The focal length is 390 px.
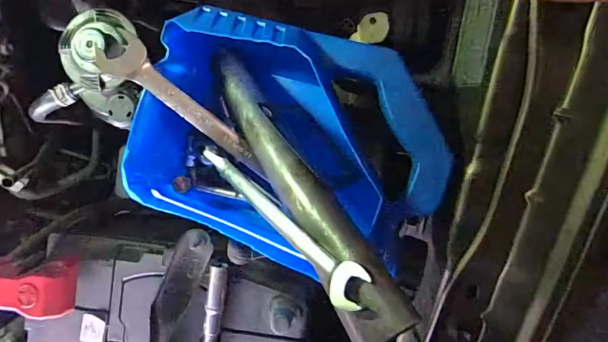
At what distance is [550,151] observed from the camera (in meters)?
0.23

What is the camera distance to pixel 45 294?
306 millimetres

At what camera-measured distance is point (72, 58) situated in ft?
0.99

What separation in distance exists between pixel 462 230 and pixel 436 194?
2.9cm

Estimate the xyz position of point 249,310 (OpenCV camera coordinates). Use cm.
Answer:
(-4.8, 11.9, 34.0)

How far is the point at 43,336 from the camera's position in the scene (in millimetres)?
337

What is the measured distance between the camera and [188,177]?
34.2cm

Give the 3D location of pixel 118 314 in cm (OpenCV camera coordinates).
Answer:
(-16.5, 12.6, 34.2)

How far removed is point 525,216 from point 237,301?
23.0 centimetres

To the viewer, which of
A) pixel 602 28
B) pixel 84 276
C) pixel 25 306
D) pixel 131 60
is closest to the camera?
pixel 602 28

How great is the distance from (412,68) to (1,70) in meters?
0.46

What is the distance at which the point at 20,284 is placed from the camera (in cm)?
30.2

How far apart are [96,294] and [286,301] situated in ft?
0.55

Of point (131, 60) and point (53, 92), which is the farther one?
point (53, 92)

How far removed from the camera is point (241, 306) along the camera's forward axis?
0.34 meters

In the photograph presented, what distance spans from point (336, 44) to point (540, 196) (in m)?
0.15

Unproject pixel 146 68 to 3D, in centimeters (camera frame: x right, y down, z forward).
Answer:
(-11.1, -7.2, 26.5)

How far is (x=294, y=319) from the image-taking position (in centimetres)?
33.9

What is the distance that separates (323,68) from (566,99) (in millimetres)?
139

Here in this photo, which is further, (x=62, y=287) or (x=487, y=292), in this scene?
(x=62, y=287)

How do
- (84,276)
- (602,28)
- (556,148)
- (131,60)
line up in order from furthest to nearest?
1. (84,276)
2. (131,60)
3. (556,148)
4. (602,28)

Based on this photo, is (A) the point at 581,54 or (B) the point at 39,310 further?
(B) the point at 39,310

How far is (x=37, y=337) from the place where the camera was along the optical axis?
1.115 feet
